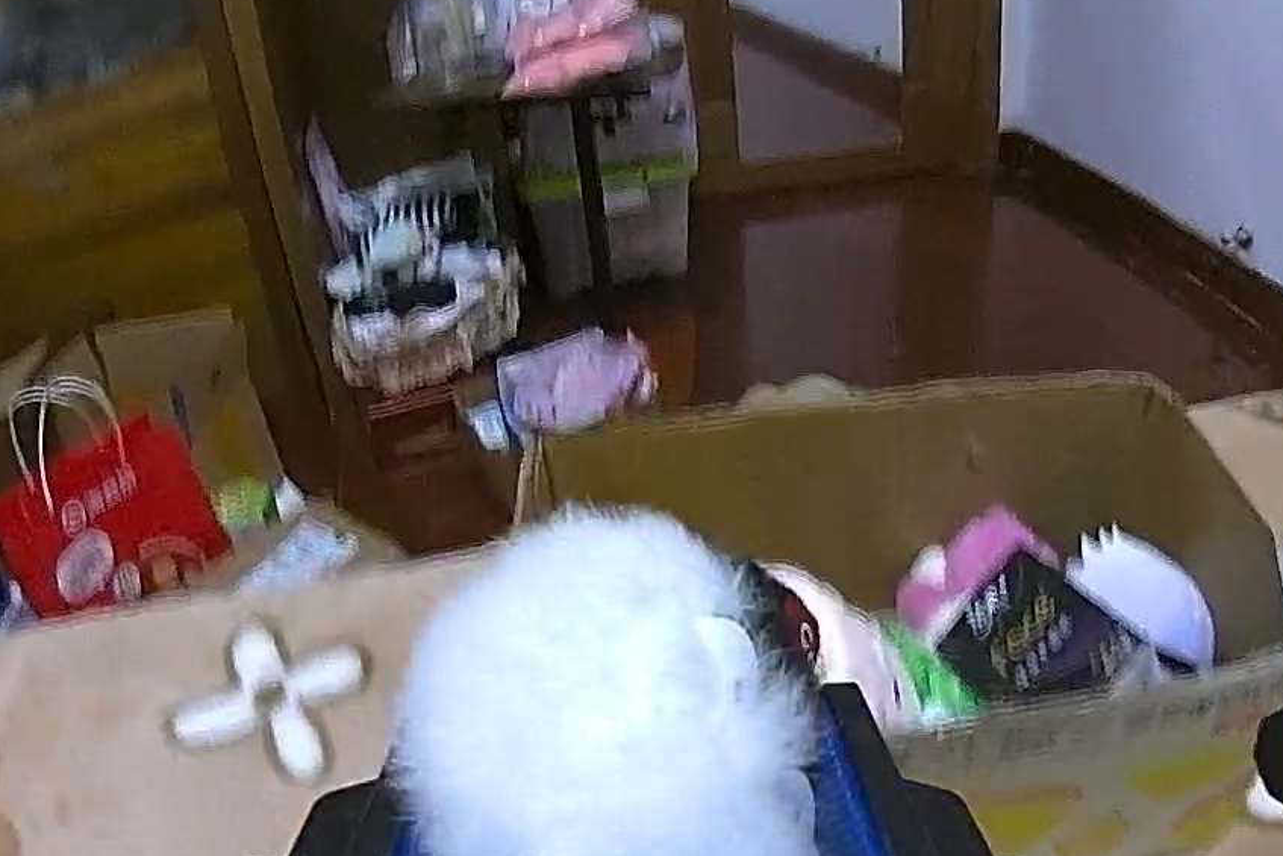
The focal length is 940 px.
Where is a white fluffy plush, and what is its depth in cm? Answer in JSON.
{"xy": [605, 762], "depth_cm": 8.5}
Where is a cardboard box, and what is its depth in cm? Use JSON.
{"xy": [841, 488], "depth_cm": 34.9}
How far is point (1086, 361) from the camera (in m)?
1.40
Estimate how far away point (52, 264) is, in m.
1.19
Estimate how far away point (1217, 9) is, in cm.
126.6
